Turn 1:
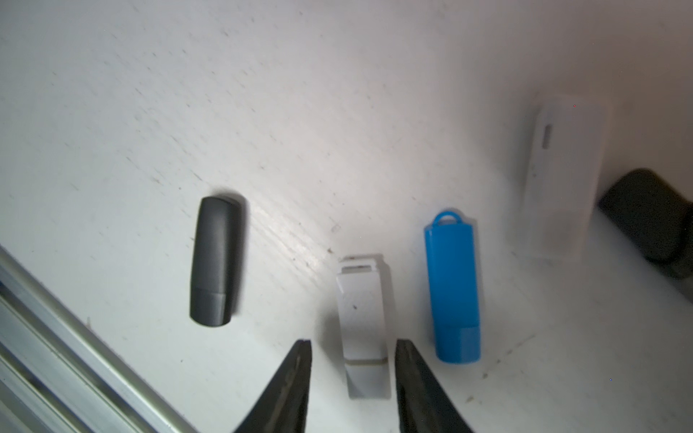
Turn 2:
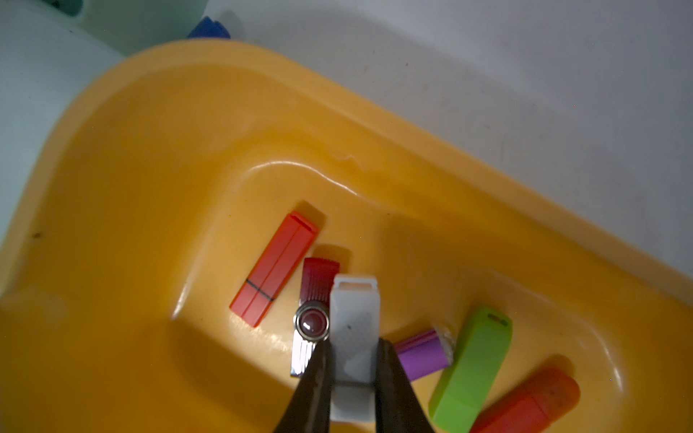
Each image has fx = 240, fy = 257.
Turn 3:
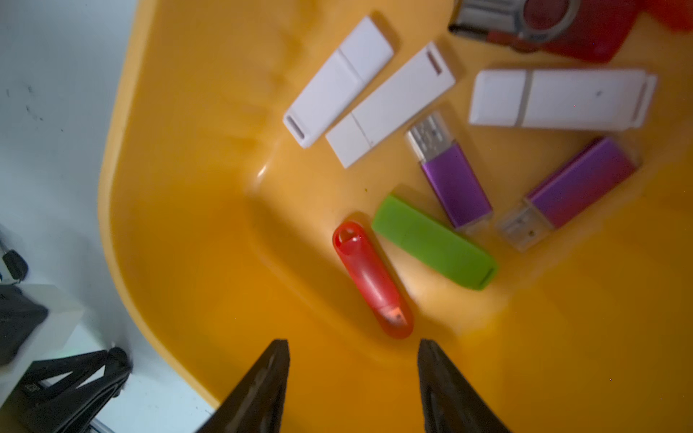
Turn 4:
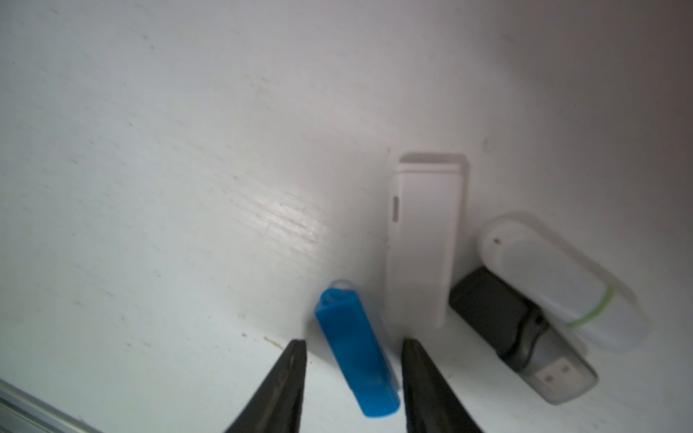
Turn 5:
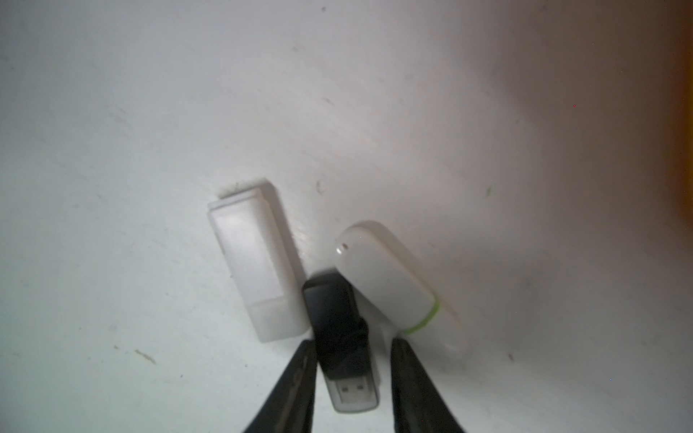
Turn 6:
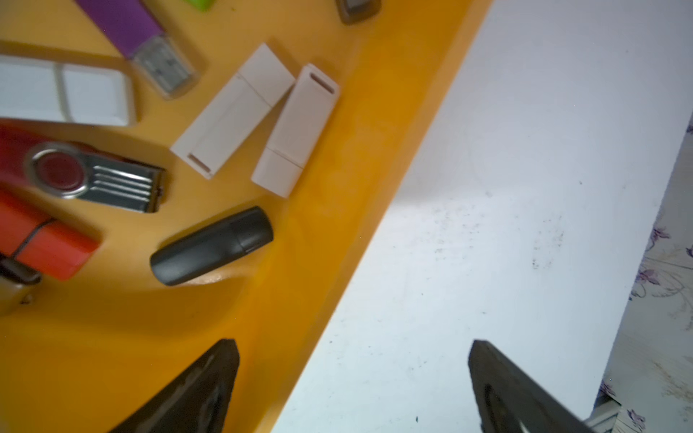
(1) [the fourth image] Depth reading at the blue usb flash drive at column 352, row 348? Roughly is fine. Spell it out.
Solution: three inches
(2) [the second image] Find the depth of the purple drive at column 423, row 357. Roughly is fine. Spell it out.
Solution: five inches
